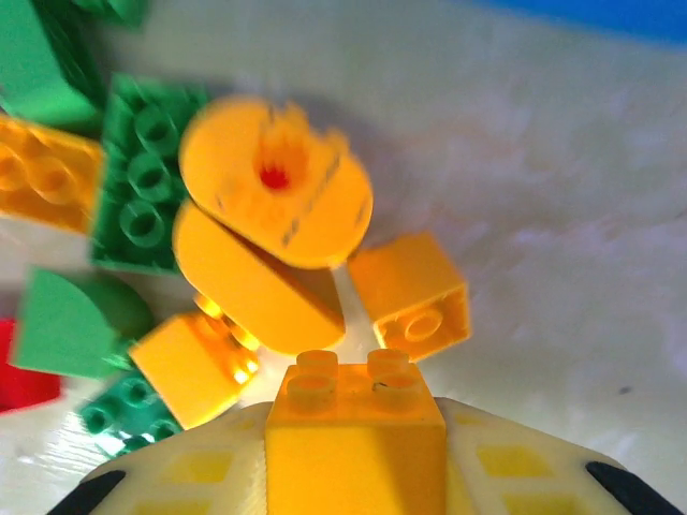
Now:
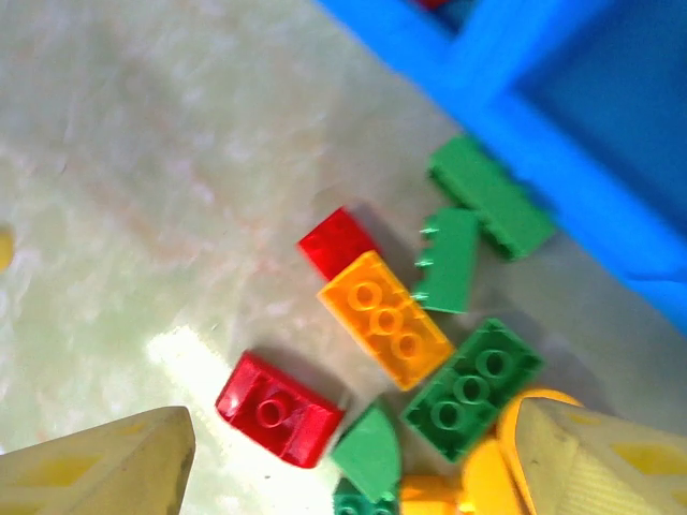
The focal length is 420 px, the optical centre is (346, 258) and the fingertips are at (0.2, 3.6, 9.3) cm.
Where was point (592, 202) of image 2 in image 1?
out of view
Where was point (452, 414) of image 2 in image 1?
[150, 219]
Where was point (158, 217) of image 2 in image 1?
out of view
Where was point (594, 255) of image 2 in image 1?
out of view
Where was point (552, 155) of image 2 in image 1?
out of view
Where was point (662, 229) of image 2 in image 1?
out of view
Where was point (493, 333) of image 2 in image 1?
[124, 95]
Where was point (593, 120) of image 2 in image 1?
out of view
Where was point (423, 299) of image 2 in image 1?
[14, 111]
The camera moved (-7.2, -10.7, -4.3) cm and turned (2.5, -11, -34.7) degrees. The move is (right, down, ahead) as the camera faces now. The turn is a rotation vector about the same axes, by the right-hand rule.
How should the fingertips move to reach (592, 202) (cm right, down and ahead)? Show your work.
In image 1: out of view, so can't triangulate
Depth by eye ≈ 16.6 cm
Right of the camera = (x - centre x) · depth / focal length = (592 - 346) · 16.6 / 420 = 9.7 cm
Down from the camera = (y - centre y) · depth / focal length = (202 - 258) · 16.6 / 420 = -2.2 cm
Offset = (right, down, depth) - fingertips = (9.7, -2.2, 16.6) - (0.2, 3.6, 9.3) = (9.5, -5.8, 7.3) cm
Between the fingers? no
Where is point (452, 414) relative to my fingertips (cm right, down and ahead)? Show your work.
In image 1: (150, 219)
Lens distortion: small
With the camera's turn undone = (150, 219) rotated by (-2.5, 11, 34.7) degrees = (285, 163)
Disparity in y = 163 - 414 = -251 px
Pixels from centre = 163 - 258 = -95 px
Depth = (focal length · move down - pixels from centre · move ahead) / disparity = (420 · (-10.7) - (-95) · (-4.3)) / (-251) = (-4494 - 408.5) / (-251) = -4902.5 / (-251) = 19.5 cm
Right of the camera = (x - centre x) · depth / focal length = (452 - 346) · 19.5 / 420 = 4.9 cm
Down from the camera = (y - centre y) · depth / focal length = (414 - 258) · 19.5 / 420 = 7.2 cm
Offset = (right, down, depth) - fingertips = (4.9, 7.2, 19.5) - (0.2, 3.6, 9.3) = (4.7, 3.6, 10.2) cm
Between the fingers? no
